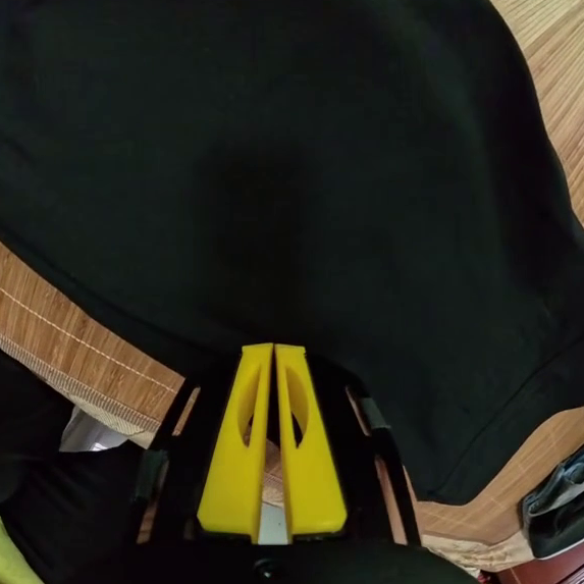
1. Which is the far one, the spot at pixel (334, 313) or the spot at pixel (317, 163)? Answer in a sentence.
Comparing the spot at pixel (334, 313) with the spot at pixel (317, 163), the object at greater depth is the spot at pixel (334, 313).
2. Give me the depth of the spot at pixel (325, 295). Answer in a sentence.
Judging by eye, the spot at pixel (325, 295) is 0.198 metres from the camera.
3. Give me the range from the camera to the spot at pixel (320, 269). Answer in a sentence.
Measured from the camera, the spot at pixel (320, 269) is 0.191 metres away.
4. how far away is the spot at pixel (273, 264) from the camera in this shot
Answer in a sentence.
Seen from the camera, the spot at pixel (273, 264) lies at a depth of 0.186 metres.
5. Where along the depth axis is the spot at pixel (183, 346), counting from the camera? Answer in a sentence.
Along the camera's viewing axis, the spot at pixel (183, 346) is 0.197 metres out.
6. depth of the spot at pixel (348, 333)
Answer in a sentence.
The camera is separated from the spot at pixel (348, 333) by 0.209 metres.
